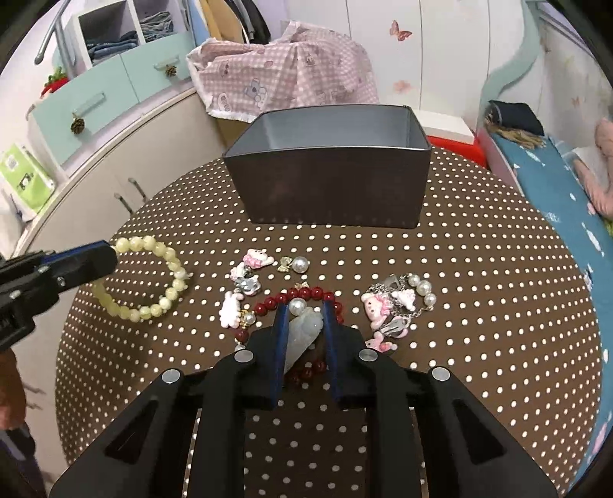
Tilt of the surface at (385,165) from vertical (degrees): 0 deg
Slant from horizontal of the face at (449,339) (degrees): 0 deg
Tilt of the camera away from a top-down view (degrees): 40 deg
